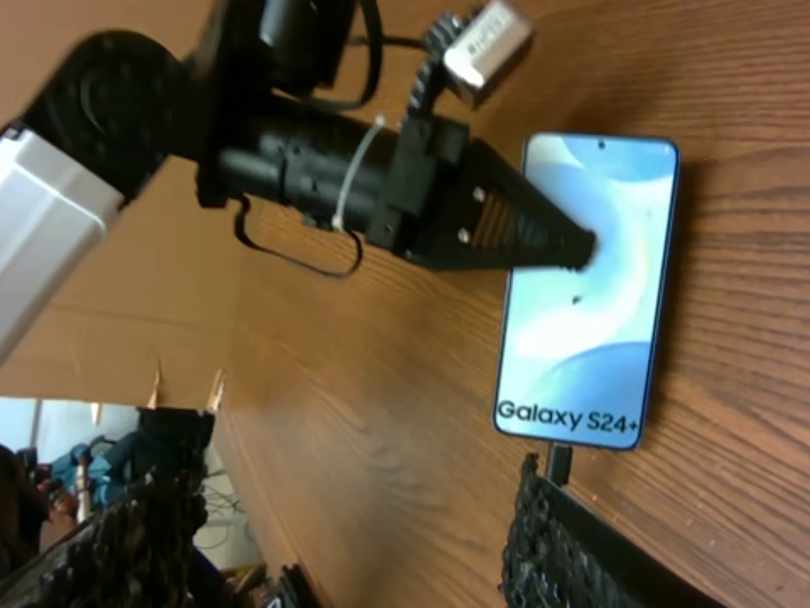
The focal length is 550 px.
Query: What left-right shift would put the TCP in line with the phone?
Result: With respect to the gripper tips, the lateral displacement of the phone is 0.113 m right.
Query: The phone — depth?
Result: The z-distance from the camera to the phone is 0.277 m.
